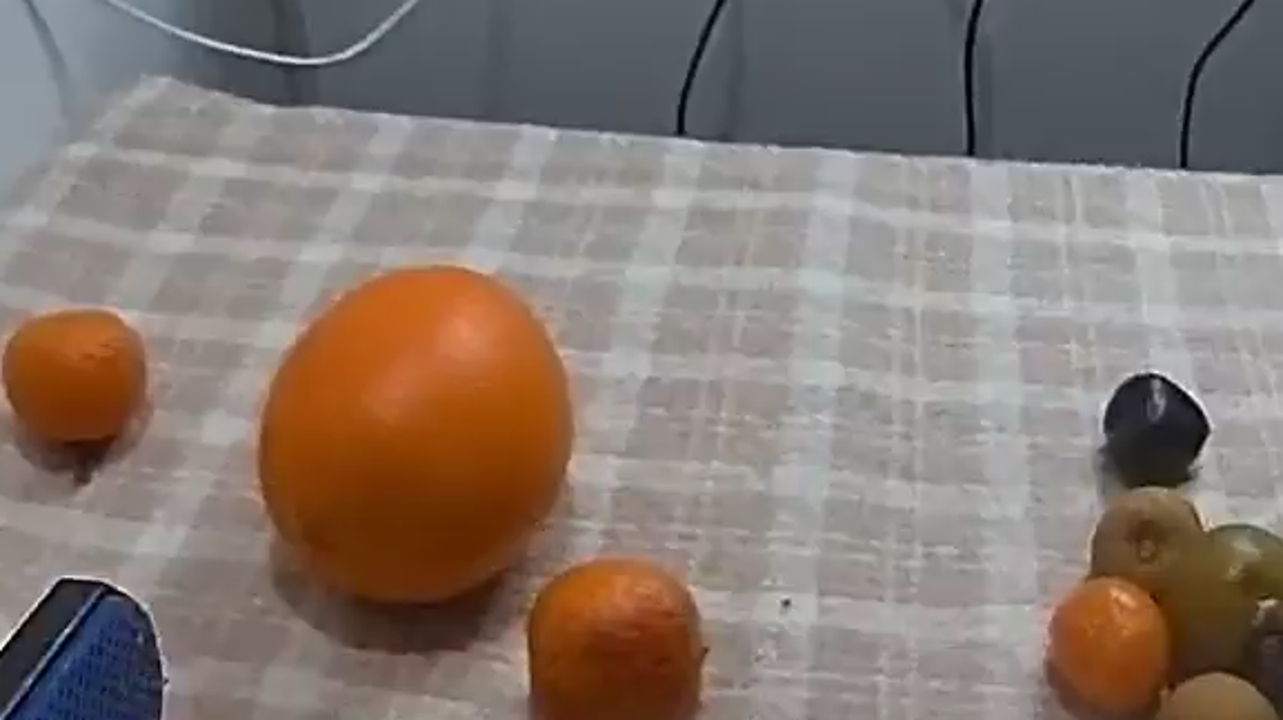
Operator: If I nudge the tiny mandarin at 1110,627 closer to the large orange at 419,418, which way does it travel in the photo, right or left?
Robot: left
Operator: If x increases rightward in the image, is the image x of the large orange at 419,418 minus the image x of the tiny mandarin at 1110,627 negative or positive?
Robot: negative
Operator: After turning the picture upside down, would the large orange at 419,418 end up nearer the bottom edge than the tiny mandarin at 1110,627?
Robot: yes
